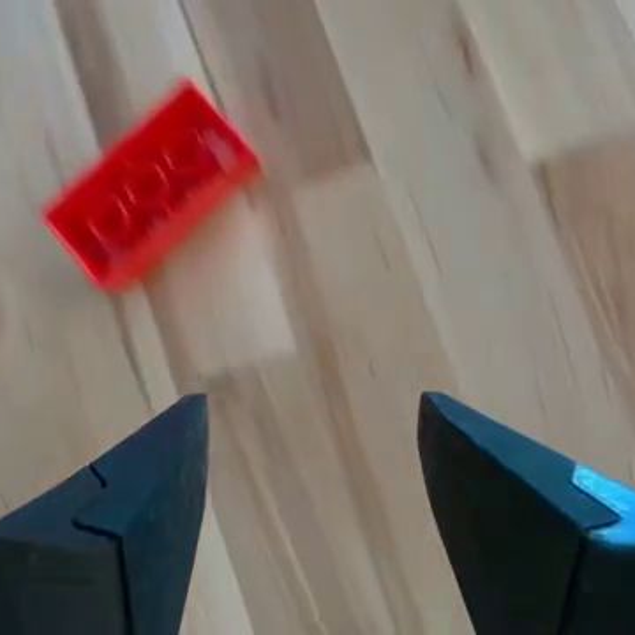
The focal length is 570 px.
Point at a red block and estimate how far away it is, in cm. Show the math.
Location: (180, 164)
Opposite edges: (77, 258), (226, 122)
Span in the image = √((226 - 77)² + (258 - 122)²) = 202 px
True span ≈ 6.2 cm
Distance = focal length × true span / span in the image = 570 × 6.2 / 202 = 17.5 cm
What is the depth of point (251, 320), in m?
0.191
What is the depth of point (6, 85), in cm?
20.8
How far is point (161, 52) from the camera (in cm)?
20.0
